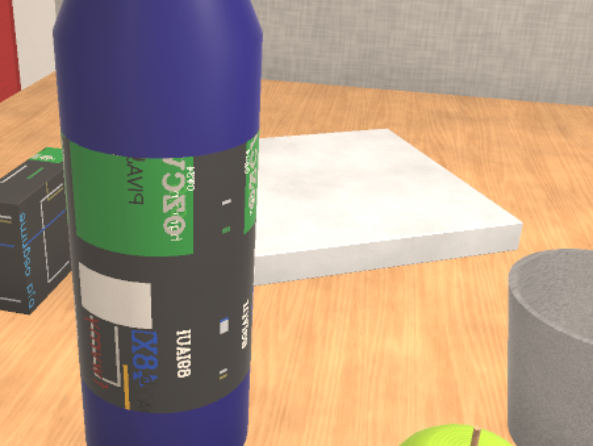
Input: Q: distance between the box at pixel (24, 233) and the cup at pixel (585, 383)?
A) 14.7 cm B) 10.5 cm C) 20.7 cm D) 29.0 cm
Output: D
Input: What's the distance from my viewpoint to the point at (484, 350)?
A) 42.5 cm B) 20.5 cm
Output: A
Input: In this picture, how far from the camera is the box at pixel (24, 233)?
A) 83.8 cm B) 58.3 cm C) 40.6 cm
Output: C
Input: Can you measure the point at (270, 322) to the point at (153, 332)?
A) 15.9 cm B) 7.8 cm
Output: A
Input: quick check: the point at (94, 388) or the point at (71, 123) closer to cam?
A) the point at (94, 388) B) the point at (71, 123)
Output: B
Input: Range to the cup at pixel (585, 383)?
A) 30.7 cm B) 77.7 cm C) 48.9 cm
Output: A
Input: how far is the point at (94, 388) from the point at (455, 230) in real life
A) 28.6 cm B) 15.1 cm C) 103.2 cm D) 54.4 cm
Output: A
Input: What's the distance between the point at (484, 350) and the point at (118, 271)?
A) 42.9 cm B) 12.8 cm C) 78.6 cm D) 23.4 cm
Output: D
